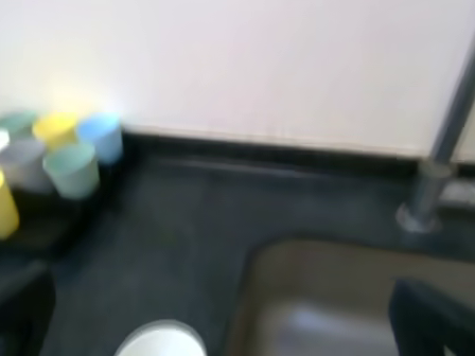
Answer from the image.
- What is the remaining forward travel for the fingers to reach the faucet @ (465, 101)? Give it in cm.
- Approximately 30.0 cm.
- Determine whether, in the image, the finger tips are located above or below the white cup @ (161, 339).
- In the image, the finger tips are above the white cup @ (161, 339).
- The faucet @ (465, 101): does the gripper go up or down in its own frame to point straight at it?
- Go down.
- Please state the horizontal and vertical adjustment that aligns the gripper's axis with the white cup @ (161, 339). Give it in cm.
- Shift 5.7 cm left and 19.4 cm down.
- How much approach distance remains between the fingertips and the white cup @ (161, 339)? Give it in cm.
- Estimated 11.6 cm.
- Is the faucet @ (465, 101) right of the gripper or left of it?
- Right!
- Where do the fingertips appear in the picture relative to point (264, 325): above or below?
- In the picture, the fingertips are above point (264, 325).
